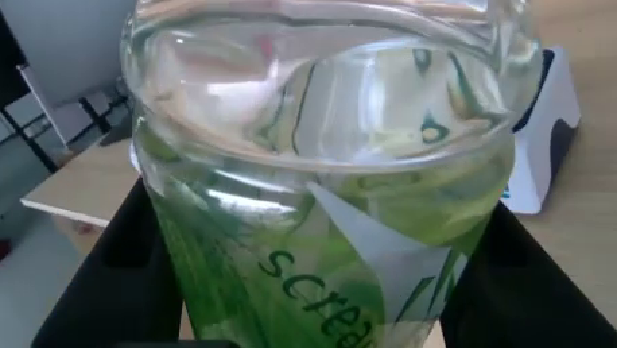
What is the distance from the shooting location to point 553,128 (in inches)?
13.51

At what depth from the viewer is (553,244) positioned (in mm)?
300

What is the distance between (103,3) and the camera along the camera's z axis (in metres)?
0.854

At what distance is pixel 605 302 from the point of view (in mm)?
257

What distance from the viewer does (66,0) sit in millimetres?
887

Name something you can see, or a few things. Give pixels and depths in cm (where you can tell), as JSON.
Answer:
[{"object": "bottle", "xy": [328, 178]}, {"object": "scanner", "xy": [548, 139], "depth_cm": 33.9}]
